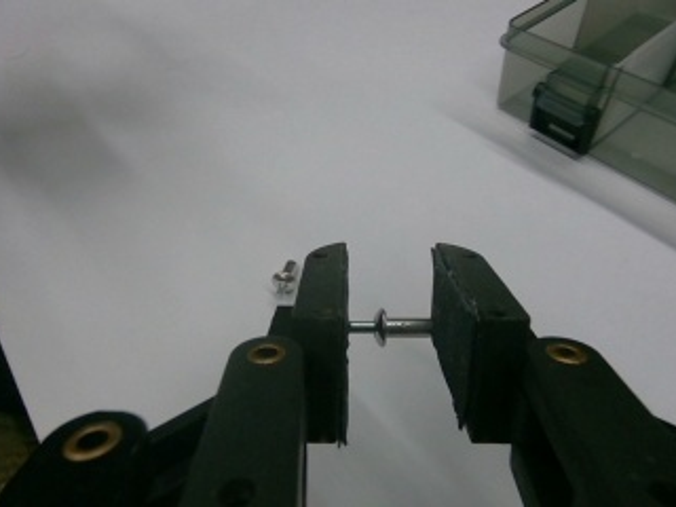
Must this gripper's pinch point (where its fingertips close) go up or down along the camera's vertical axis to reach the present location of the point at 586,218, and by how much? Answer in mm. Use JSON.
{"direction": "up", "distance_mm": 20}

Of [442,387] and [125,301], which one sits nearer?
[442,387]

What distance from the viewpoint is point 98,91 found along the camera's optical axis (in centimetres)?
26.7

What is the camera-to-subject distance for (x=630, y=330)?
14.5cm

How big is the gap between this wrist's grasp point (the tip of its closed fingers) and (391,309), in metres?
0.05

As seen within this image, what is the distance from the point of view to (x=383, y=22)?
0.28m

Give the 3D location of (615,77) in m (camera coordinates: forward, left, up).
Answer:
(0.161, -0.100, 0.063)

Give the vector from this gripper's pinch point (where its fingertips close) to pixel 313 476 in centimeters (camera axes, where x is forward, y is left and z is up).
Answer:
(1.9, 1.9, -5.7)

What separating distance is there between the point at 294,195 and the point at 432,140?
2.71 inches

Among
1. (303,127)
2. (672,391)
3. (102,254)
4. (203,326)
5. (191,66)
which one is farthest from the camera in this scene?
(191,66)

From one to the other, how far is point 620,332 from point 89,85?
0.30 m

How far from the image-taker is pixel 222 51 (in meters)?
0.28

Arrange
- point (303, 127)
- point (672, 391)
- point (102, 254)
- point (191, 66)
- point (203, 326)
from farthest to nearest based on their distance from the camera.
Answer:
point (191, 66) > point (303, 127) > point (102, 254) > point (203, 326) > point (672, 391)

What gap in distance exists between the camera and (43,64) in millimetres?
295

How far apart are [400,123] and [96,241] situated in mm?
146

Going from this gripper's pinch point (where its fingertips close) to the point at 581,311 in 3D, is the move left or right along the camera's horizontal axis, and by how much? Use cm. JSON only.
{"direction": "right", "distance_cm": 7.0}

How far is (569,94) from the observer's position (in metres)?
0.17

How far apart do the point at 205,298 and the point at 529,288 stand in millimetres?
117

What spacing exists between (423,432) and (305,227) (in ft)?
0.30

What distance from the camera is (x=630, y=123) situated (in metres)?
0.17

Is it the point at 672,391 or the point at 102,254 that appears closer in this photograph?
the point at 672,391

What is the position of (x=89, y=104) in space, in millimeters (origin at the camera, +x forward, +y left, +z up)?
(260, 139, 84)

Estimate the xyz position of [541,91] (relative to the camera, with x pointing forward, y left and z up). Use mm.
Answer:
(181, -82, 65)

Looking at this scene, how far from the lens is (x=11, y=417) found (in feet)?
0.72

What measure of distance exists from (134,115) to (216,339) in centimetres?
15.3

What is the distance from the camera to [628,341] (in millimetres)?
143

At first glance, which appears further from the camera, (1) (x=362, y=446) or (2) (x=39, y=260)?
(2) (x=39, y=260)
